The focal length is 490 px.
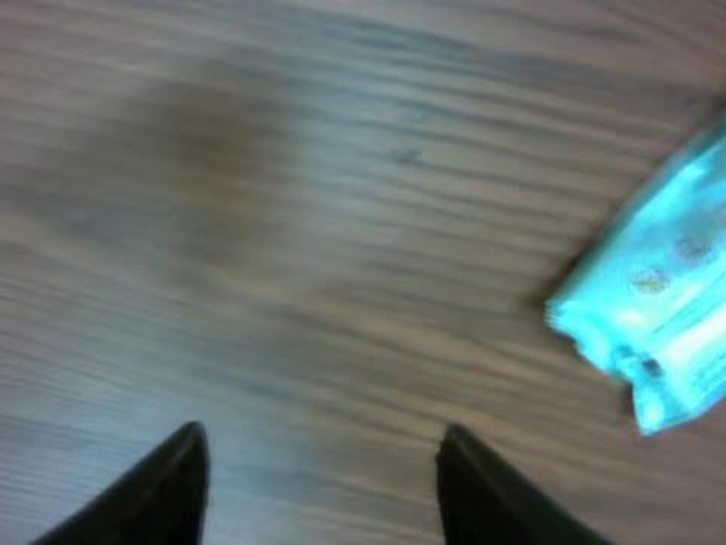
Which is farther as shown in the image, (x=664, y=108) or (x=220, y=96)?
(x=664, y=108)

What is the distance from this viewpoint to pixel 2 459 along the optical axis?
6.51 inches

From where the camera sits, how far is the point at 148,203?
157 millimetres

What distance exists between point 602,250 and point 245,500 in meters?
0.17

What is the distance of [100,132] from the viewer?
0.490 ft

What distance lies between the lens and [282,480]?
0.626 ft

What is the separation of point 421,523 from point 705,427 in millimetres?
133

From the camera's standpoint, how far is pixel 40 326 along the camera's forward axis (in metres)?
0.16

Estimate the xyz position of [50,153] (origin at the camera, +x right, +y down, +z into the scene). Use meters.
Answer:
(-0.100, -0.038, 0.147)

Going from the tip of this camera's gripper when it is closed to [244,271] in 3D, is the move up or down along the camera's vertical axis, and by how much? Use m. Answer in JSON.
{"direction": "up", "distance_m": 0.035}

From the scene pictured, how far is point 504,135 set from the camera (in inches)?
7.04

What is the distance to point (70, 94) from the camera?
5.72 inches

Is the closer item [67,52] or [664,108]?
[67,52]

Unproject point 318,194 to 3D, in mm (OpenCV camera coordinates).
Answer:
(-16, -27, 169)

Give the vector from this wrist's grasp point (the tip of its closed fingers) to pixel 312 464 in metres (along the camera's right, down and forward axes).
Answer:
(-0.012, 0.041, 0.098)

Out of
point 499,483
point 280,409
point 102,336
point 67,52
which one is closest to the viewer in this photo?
point 499,483

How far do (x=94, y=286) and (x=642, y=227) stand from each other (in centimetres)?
19.5

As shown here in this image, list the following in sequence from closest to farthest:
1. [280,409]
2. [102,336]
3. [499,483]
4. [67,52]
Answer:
1. [499,483]
2. [67,52]
3. [102,336]
4. [280,409]

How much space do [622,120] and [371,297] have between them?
0.11 meters

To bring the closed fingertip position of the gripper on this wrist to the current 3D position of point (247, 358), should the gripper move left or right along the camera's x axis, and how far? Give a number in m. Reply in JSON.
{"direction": "left", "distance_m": 0.034}

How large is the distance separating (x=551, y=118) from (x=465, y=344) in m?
0.09

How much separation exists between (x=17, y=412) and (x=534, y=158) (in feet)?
0.68

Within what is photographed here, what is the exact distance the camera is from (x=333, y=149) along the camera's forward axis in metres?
0.17

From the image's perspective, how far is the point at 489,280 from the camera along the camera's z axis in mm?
190

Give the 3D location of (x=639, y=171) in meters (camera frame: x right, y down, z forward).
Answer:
(0.104, -0.038, 0.193)

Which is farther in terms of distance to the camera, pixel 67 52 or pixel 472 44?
pixel 472 44

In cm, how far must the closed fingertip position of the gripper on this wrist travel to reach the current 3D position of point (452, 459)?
2.6
